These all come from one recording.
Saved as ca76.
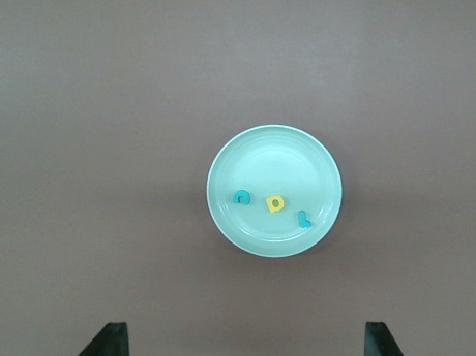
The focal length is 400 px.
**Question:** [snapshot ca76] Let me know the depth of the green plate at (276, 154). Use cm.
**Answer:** 59.4 centimeters.

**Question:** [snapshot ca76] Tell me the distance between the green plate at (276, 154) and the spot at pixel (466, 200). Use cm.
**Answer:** 29.4 centimeters.

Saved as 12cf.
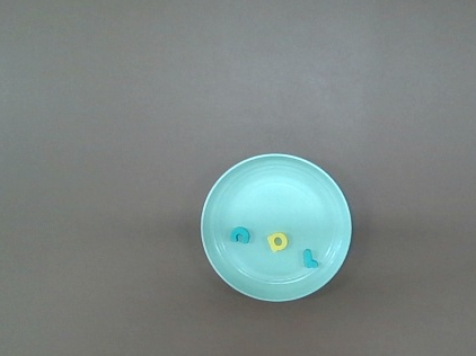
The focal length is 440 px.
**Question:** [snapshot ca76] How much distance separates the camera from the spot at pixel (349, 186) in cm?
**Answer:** 59.2 centimeters.

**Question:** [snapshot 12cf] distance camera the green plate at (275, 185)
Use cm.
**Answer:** 58.2 centimeters.

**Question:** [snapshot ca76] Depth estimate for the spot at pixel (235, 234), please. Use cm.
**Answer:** 60.6 centimeters.

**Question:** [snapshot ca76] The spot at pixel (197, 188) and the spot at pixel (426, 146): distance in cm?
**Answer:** 35.0 centimeters.

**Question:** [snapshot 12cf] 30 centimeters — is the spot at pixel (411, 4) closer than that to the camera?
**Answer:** No.

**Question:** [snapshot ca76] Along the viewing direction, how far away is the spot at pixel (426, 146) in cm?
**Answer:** 56.9 centimeters.

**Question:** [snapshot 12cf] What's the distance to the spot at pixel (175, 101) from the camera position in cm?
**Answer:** 59.4 centimeters.

